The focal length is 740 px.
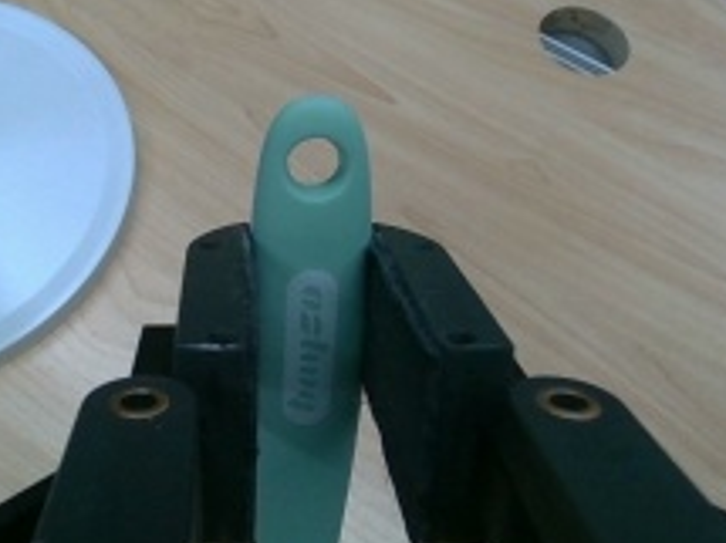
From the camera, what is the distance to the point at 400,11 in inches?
15.62

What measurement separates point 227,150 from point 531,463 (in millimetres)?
288

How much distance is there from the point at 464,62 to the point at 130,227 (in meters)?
0.194

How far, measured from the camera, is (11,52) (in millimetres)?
325

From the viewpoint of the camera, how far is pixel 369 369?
10.6 cm

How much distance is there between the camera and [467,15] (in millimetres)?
405

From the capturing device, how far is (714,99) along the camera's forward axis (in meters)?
0.408

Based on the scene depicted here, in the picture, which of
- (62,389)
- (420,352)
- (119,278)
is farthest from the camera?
(119,278)

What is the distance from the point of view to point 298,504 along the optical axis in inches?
4.98

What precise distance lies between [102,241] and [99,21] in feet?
0.444

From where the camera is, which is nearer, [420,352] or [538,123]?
[420,352]

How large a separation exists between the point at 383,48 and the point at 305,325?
0.993 feet

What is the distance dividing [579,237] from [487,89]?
90 millimetres

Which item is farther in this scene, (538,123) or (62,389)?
(538,123)

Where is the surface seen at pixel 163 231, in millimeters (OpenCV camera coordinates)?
(-87, -18, 311)

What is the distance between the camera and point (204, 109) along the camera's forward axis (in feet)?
1.128

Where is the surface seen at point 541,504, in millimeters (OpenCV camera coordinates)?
(15, 20, 67)

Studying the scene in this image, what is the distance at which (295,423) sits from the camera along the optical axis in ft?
0.380

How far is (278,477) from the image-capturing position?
122 millimetres

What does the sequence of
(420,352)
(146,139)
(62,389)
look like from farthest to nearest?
(146,139), (62,389), (420,352)

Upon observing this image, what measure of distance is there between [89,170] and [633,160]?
259mm

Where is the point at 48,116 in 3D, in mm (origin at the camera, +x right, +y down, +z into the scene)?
(-143, -71, 314)

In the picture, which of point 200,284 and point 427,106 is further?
point 427,106
